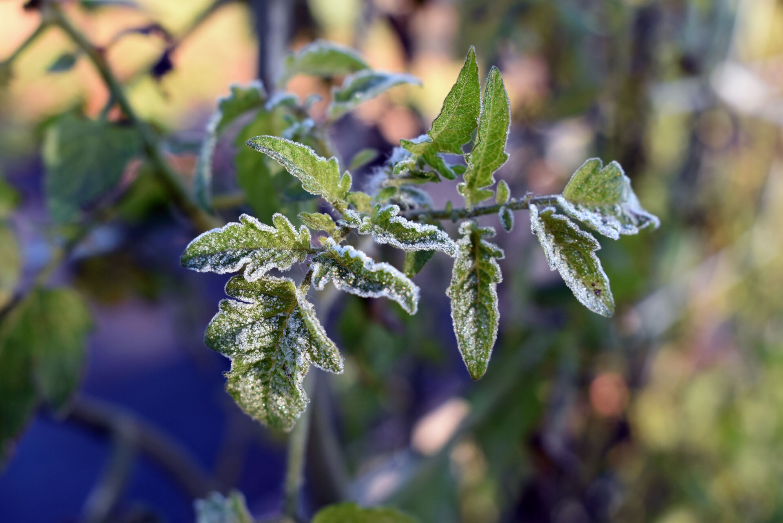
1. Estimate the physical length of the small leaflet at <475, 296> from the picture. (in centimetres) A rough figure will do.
4 cm
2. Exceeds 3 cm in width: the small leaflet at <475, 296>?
nope
